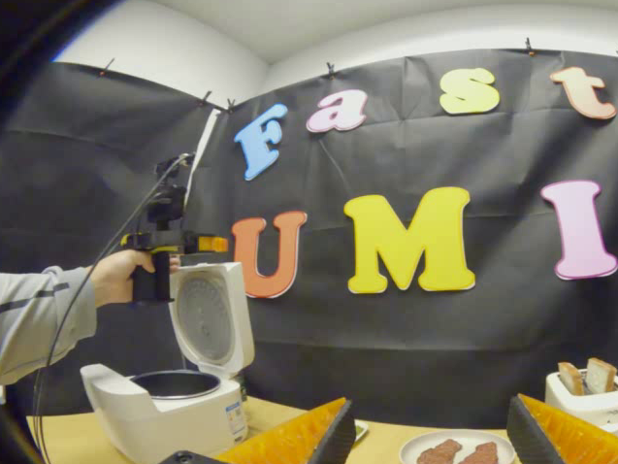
The 3D distance between the spot at pixel column 496, row 452 and the spot at pixel column 240, row 148 comes to 1417 mm.
Between the spot at pixel column 496, row 452 and the spot at pixel column 562, row 257, the lens is nearest to the spot at pixel column 496, row 452.
Comparing how far the spot at pixel column 240, row 148 and the spot at pixel column 446, row 258 are from the camera, the farther is the spot at pixel column 240, row 148.
From the camera's viewpoint, the closer of the spot at pixel column 165, row 362 and the spot at pixel column 512, row 262 is the spot at pixel column 512, row 262.
The spot at pixel column 361, row 376 has a depth from the camera of 772 mm.
The direct distance between the spot at pixel column 361, row 376 and the spot at pixel column 562, row 257 works out to 653 mm.
The vector from the spot at pixel column 512, row 262 to the spot at pixel column 165, row 362 has a length of 1241 mm.
